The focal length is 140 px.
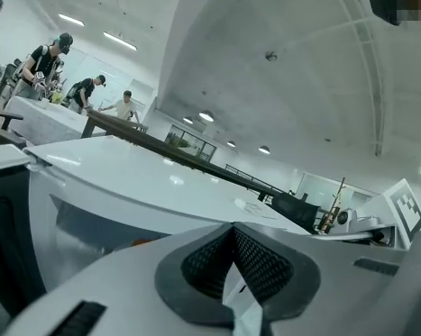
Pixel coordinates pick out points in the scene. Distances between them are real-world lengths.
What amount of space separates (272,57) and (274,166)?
14.660 ft

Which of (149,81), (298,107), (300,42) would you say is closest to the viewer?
(300,42)

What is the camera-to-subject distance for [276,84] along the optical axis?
7.276ft

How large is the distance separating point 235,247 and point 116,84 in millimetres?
5292

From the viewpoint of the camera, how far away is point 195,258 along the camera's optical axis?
7.3 centimetres

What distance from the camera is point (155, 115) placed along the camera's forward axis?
17.334 ft

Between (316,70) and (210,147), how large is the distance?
4735 mm

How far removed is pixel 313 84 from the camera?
175.5 cm

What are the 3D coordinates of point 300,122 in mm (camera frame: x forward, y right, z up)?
(2851, 2241, 1125)

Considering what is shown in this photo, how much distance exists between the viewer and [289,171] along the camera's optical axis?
206.03 inches

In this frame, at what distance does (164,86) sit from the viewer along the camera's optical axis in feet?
10.224

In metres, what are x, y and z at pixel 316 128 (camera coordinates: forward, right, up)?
(2.683, 2.616, 0.970)

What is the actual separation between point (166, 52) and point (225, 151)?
4.538 metres

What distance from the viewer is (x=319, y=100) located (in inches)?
77.13

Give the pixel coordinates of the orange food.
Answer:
[142, 242]

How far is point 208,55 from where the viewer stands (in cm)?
232.7

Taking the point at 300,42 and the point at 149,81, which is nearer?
the point at 300,42

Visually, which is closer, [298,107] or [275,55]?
[275,55]
